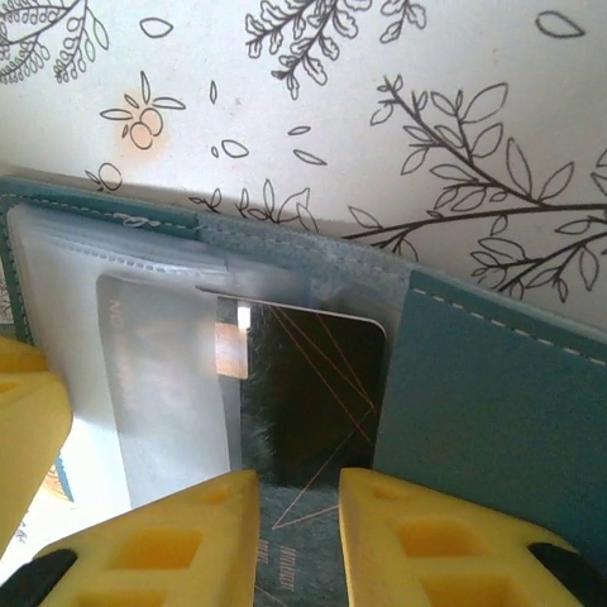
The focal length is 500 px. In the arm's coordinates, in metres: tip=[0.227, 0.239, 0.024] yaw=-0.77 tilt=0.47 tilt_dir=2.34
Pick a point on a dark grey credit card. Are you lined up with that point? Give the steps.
Dark grey credit card: pixel (310, 393)
Where the gripper would land: (301, 489)
Offset right in the picture ≈ 0.002 m
Offset up in the picture ≈ 0.021 m
Picture right, in the arm's axes = (cos(yaw), sin(yaw)) = (cos(-0.77), sin(-0.77)) = (0.718, -0.696)
Picture up, in the arm's axes = (-sin(yaw), cos(yaw)) = (0.696, 0.718)
Move = offset right × picture right + offset up × picture up = 0.002 × (0.718, -0.696) + 0.021 × (0.696, 0.718) = (0.016, 0.014) m
Goal = tip + move = (0.227, 0.239) + (0.016, 0.014) = (0.243, 0.253) m
Distance to move = √(0.016² + 0.014²) = 0.021 m
Lined up (within 0.02 m)? 0.021 ≥ 0.02, so no
